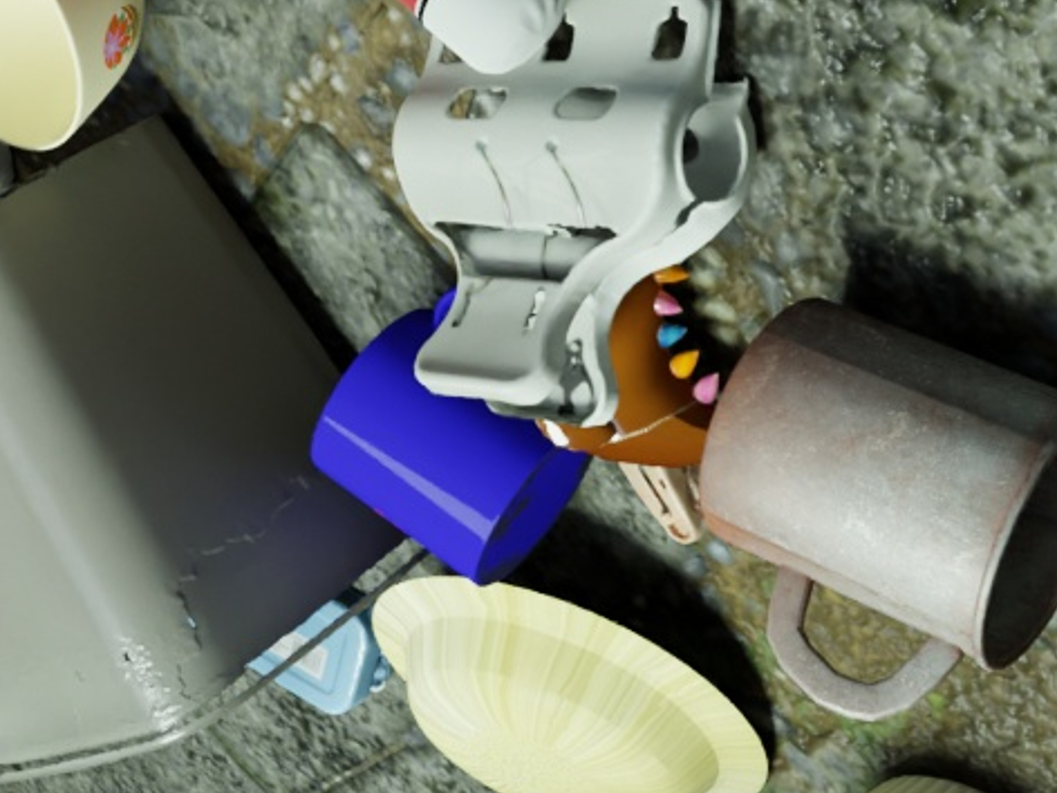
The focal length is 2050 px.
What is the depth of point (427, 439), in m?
0.772
